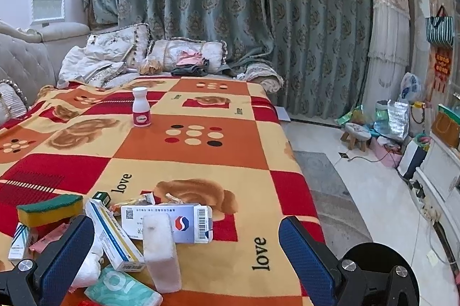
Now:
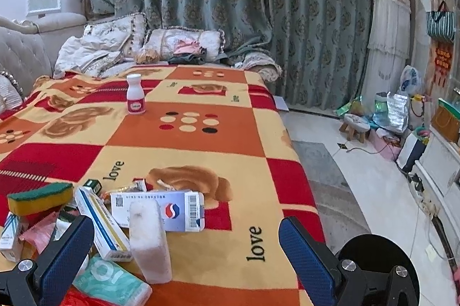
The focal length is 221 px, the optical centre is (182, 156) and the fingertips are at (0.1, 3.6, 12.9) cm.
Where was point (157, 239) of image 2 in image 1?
[169, 251]
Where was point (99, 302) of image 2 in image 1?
out of view
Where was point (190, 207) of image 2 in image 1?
[199, 219]
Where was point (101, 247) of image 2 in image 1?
[113, 258]
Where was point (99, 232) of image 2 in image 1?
[111, 244]
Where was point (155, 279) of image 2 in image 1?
[165, 288]
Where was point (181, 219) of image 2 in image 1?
[190, 231]
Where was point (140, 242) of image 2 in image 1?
[153, 254]
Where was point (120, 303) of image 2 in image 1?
out of view
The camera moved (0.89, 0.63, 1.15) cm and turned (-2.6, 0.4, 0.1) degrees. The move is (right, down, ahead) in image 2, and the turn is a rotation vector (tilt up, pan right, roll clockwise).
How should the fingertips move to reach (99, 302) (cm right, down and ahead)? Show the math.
In image 1: out of view, so can't triangulate
Depth: about 15.9 cm
Right of the camera: about -7.6 cm
Down from the camera: about 13.5 cm
From the fingertips = (right, down, depth) - fingertips = (-7.6, 13.5, 15.9) - (0.1, 3.6, 12.9) = (-7.7, 9.9, 3.0) cm
Between the fingers? no
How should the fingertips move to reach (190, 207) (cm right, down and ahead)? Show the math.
In image 1: (199, 219)
Lens distortion: small
With the camera's turn undone = (199, 219) rotated by (2.6, -0.4, -0.1) degrees = (197, 208)
Shift in x = 197 - 190 = 7 px, too small to triangulate
Depth: about 23.3 cm
Right of the camera = (x - centre x) * depth / focal length = (190 - 182) * 23.3 / 221 = 0.8 cm
Down from the camera = (y - centre y) * depth / focal length = (207 - 156) * 23.3 / 221 = 5.4 cm
From the fingertips = (right, down, depth) - fingertips = (0.8, 5.4, 23.3) - (0.1, 3.6, 12.9) = (0.7, 1.8, 10.4) cm
Between the fingers? no
